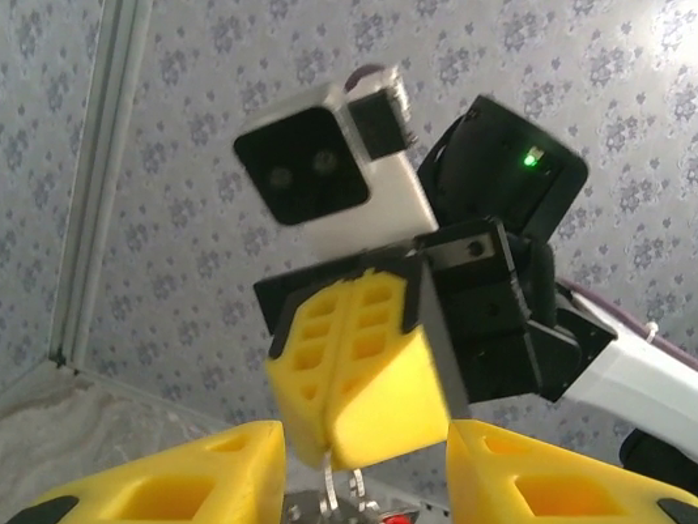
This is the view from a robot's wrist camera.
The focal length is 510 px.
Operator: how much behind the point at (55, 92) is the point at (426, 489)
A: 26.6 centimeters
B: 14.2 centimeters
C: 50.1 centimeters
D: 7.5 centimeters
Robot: A
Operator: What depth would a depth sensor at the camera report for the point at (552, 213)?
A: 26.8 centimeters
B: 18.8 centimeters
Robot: A
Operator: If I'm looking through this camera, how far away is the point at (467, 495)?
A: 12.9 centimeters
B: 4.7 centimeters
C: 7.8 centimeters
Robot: C
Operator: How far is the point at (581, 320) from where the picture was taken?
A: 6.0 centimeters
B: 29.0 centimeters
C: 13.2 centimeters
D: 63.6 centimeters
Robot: B
